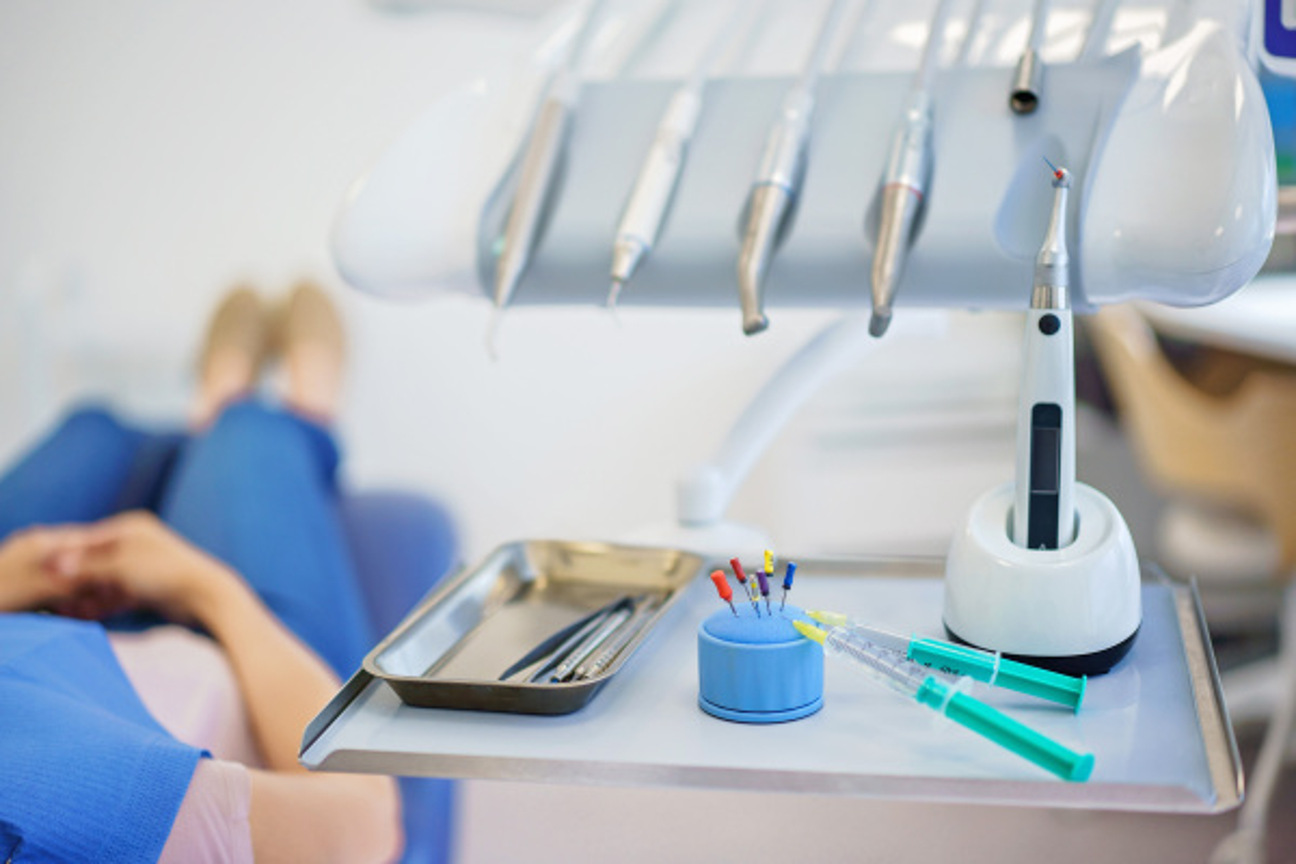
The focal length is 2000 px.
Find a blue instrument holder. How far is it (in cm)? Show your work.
Location: (759, 666)
Edges: (698, 638), (821, 696)
Apparent size = sqrt((821 - 698)^2 + (696 - 638)^2) = 136 px
Physical size: about 5.7 cm
Depth = focal length * physical size / apparent size = 2000 * 5.7 / 136 = 83.8 cm
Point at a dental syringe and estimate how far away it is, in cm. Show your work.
Location: (949, 700)
Edges: (793, 623), (1089, 774)
Apparent size = sqrt((1089 - 793)^2 + (774 - 623)^2) = 332 px
Physical size: about 13.5 cm
Depth = focal length * physical size / apparent size = 2000 * 13.5 / 332 = 81.3 cm
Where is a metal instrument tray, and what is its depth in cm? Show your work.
Location: (517, 623)
Edges: (383, 679), (698, 558)
Apparent size = sqrt((698 - 383)^2 + (679 - 558)^2) = 337 px
Physical size: about 16.4 cm
Depth = focal length * physical size / apparent size = 2000 * 16.4 / 337 = 97.3 cm
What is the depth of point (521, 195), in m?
1.000
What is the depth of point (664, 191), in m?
0.977
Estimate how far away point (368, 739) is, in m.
0.838
